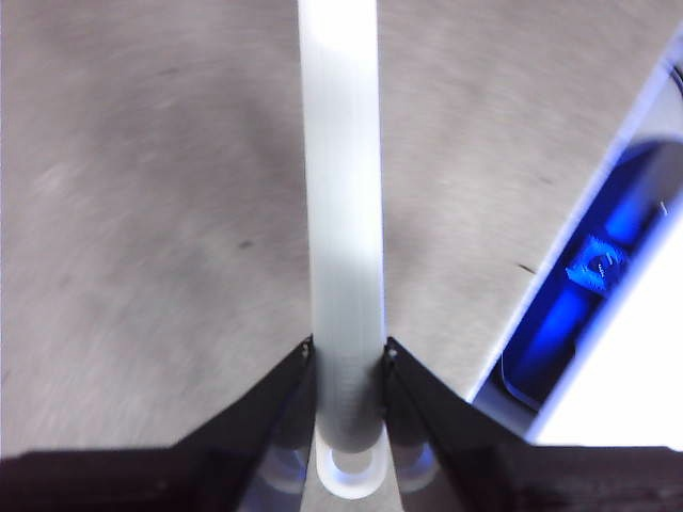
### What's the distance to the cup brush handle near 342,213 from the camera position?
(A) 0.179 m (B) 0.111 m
B

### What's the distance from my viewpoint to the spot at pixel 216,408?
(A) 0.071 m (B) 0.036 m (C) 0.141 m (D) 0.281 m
D

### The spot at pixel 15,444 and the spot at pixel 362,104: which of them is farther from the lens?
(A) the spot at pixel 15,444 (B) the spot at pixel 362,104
A

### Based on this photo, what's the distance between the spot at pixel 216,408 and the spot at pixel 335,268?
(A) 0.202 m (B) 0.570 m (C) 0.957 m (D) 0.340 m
A

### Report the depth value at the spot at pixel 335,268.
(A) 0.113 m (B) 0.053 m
A

